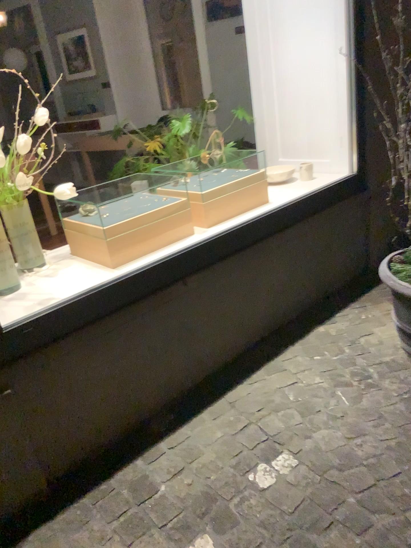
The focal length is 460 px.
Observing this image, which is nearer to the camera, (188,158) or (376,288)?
(376,288)

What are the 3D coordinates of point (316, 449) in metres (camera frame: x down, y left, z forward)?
(0.69, -0.43, 1.74)

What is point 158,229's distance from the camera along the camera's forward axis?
81.8 inches

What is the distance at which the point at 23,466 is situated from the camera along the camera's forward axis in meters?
1.59

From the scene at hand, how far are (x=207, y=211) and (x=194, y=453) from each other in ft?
3.66

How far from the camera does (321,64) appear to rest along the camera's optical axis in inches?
107

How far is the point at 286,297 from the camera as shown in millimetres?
2531

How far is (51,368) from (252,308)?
42.4 inches

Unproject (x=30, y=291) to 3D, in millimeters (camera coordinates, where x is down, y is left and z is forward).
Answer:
(91, 687, 1796)

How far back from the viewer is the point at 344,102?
2.66 metres

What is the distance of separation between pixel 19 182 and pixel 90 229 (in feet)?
1.17

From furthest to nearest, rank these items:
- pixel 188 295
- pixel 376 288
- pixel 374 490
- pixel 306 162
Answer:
pixel 306 162, pixel 376 288, pixel 188 295, pixel 374 490

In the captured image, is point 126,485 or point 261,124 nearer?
point 126,485

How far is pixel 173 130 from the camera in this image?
3.10 m

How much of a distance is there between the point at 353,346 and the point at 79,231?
1.44 meters

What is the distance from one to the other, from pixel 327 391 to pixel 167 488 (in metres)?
0.81

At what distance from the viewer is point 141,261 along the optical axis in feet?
6.57

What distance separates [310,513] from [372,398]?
631 millimetres

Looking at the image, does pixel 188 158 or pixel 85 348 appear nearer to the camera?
pixel 85 348

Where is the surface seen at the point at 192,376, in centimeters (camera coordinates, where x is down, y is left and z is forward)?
(51, 6, 214)

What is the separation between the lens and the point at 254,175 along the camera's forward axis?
2.44 meters

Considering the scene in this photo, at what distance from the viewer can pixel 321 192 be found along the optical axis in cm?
260

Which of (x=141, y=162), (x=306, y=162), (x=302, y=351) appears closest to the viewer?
(x=302, y=351)
